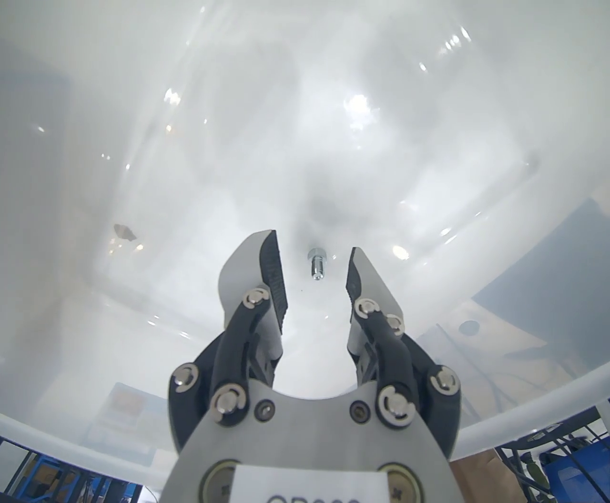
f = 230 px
depth to the small silver bolt @ (x=317, y=265)	15.3 cm
point (x=223, y=366) z distance from camera	6.8 cm
point (x=140, y=180) depth estimate	12.9 cm
